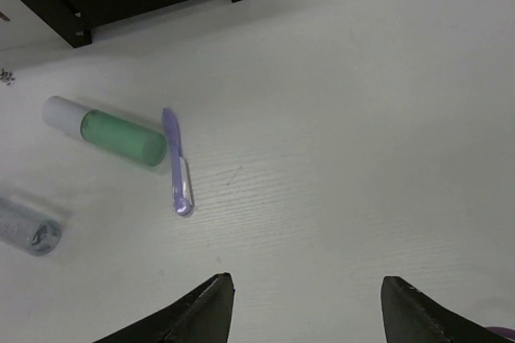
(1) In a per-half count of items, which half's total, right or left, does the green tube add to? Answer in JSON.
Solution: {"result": "left"}
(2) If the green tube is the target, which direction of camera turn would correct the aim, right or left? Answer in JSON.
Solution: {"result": "left"}
